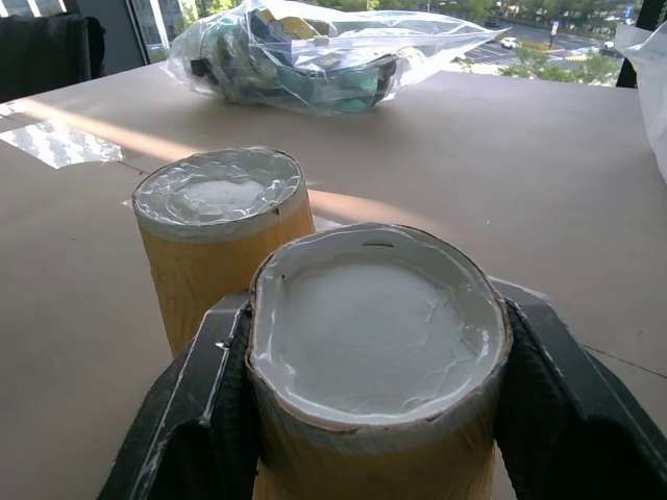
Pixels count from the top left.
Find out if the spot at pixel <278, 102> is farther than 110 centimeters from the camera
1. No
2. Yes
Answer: 1
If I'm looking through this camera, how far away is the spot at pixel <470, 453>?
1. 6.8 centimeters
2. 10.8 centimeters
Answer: 1
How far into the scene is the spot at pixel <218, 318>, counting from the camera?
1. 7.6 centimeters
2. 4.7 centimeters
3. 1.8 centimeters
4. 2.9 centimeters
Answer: 1
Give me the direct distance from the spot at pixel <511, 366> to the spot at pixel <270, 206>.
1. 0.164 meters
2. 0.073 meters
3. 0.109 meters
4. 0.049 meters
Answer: 2
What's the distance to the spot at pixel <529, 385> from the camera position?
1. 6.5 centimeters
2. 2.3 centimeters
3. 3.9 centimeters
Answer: 1
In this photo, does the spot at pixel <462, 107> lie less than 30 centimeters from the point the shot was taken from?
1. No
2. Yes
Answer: 1
